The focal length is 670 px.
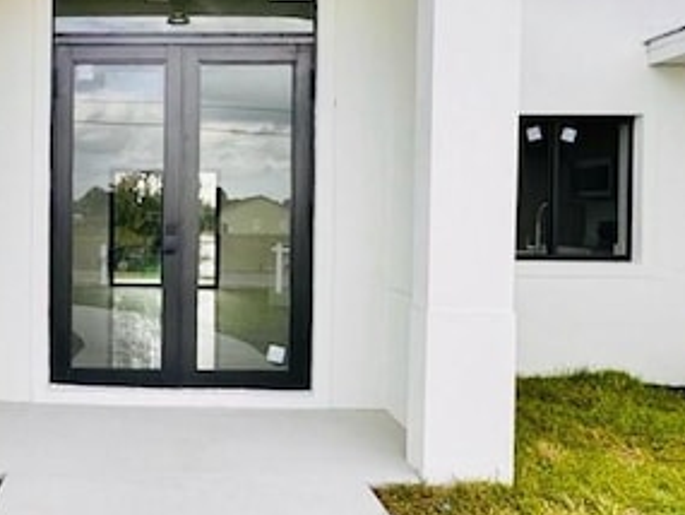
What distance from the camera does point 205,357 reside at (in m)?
4.95

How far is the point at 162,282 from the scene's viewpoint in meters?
4.83

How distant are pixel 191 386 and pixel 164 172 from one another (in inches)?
63.1

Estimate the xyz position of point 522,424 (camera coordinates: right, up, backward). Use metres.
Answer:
(1.19, -1.17, -5.14)

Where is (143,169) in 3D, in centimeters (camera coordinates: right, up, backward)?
(-150, 65, -475)

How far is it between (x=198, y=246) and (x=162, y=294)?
1.46ft

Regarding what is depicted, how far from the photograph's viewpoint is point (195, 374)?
4937 millimetres

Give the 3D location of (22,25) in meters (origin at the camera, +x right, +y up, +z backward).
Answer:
(-2.32, 1.67, -4.43)

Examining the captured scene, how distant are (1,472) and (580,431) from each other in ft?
12.5

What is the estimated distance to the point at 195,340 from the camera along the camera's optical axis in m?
4.92

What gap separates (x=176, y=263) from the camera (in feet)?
15.8

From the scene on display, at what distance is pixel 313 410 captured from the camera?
16.4 ft

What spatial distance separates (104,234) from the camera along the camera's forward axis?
4.74m

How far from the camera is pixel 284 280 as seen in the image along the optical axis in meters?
5.02

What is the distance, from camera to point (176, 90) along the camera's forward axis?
15.4ft
